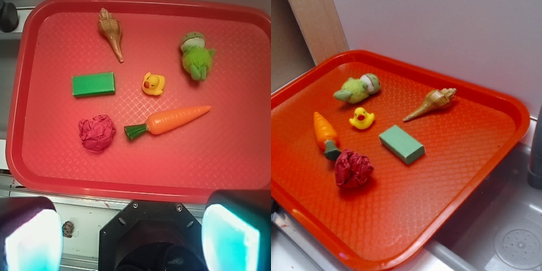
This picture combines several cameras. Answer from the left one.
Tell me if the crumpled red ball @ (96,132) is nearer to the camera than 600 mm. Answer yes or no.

Yes

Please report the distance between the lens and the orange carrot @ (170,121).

It's roughly 26.7 cm from the lens.

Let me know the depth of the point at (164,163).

27.9 cm from the camera.

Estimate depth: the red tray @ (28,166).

About 27.9 cm from the camera.

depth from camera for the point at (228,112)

The depth is 28.8 cm.

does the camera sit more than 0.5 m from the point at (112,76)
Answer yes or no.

No

